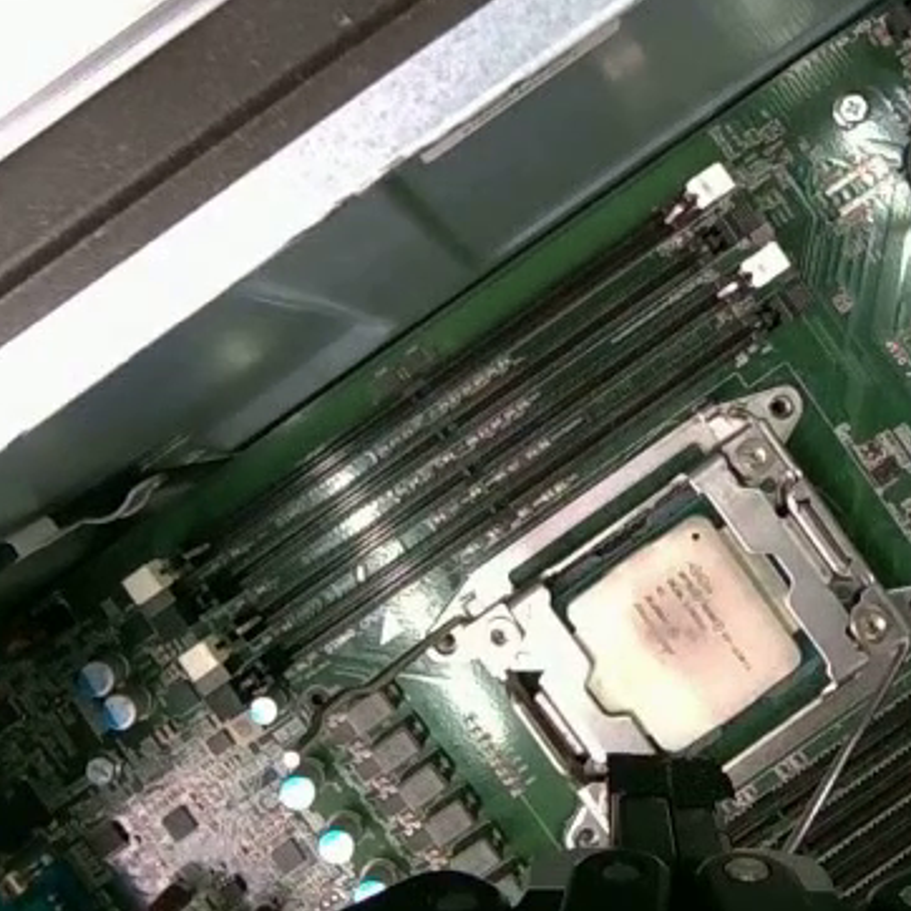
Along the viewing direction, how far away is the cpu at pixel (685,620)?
The cpu at pixel (685,620) sits about 8.7 in away.
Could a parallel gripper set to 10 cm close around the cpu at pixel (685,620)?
yep
